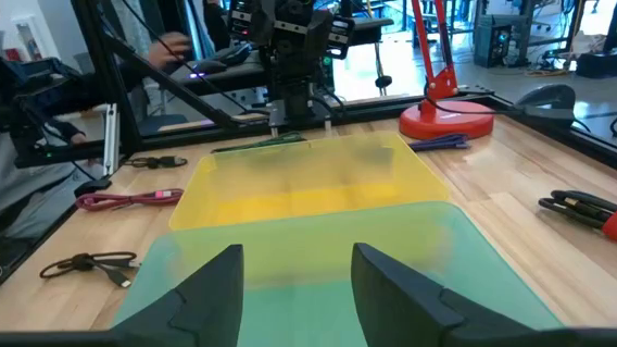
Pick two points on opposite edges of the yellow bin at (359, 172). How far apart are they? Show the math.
Actual size ~ 25.8 cm
Edges: (185, 192), (424, 164)
Apparent size = sqrt((424 - 185)**2 + (192 - 164)**2) = 241 px
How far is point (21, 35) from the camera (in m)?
5.089
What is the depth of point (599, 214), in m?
0.319
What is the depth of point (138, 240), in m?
0.435
